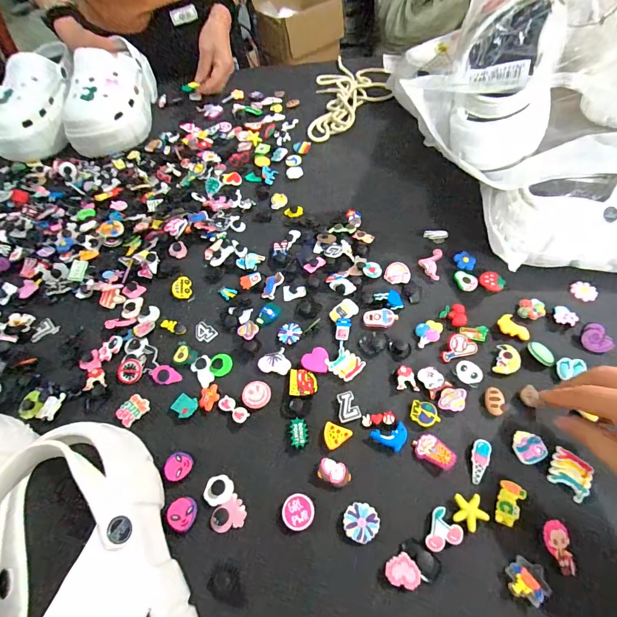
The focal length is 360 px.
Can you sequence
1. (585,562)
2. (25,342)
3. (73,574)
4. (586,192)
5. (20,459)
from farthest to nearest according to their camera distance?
(25,342), (586,192), (585,562), (20,459), (73,574)

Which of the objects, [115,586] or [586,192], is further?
[586,192]

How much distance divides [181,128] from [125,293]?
350 mm

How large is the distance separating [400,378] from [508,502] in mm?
124

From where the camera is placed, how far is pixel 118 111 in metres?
0.573

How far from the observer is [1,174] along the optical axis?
572 millimetres

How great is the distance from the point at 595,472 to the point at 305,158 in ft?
1.650

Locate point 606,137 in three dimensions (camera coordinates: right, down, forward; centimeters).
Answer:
(28.5, -16.3, 34.2)

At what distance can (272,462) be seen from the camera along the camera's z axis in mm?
310

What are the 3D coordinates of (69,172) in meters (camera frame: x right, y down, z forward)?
(-0.371, -0.211, 0.556)

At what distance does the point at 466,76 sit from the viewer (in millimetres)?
369

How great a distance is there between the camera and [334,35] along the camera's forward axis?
2042mm

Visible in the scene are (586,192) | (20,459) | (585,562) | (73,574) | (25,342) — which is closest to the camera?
(73,574)

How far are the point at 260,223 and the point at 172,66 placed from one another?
480 millimetres

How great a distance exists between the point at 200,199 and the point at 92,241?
152 mm

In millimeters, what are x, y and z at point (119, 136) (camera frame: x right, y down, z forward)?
(-304, -277, 579)

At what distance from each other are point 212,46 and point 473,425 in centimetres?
71.5

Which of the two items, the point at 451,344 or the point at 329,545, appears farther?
the point at 451,344

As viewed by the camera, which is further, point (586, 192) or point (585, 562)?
point (586, 192)

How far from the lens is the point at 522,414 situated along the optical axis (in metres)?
0.316

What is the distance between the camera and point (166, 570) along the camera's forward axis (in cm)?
23.9

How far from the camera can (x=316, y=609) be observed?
0.268 metres

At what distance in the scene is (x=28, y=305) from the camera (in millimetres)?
420
